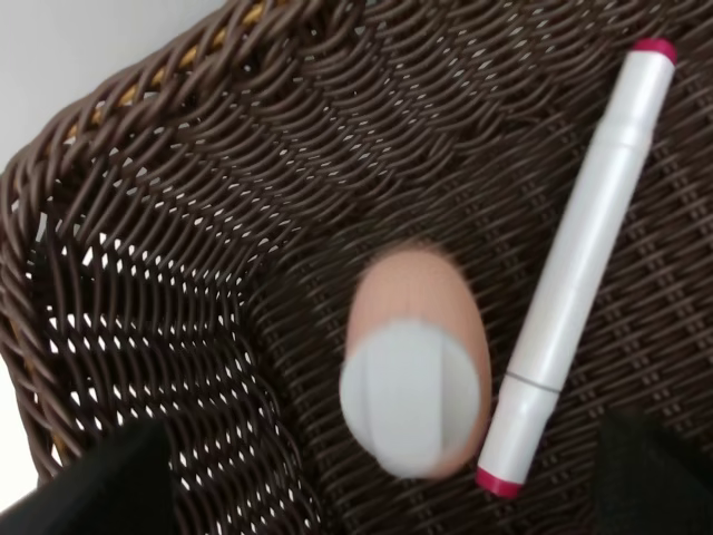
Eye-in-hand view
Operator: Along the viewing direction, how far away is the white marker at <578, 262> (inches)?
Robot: 9in
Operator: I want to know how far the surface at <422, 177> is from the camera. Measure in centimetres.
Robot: 25cm
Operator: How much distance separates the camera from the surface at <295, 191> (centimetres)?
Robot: 24cm
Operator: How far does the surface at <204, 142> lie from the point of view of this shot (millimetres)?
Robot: 205mm
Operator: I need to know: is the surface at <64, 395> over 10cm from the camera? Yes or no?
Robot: yes
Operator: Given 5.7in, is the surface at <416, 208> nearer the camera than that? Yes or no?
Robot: no
